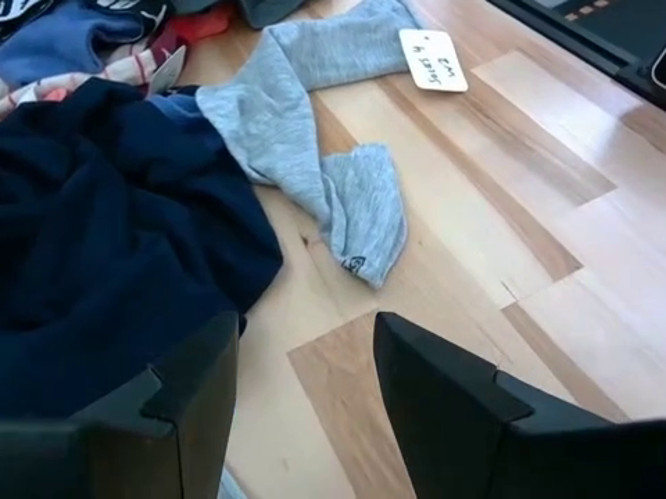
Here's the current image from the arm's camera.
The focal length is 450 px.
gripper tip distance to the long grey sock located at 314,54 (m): 0.22
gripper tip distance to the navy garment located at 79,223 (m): 0.13
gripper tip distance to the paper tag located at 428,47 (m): 0.24
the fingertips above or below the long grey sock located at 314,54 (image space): below
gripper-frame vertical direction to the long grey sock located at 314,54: up
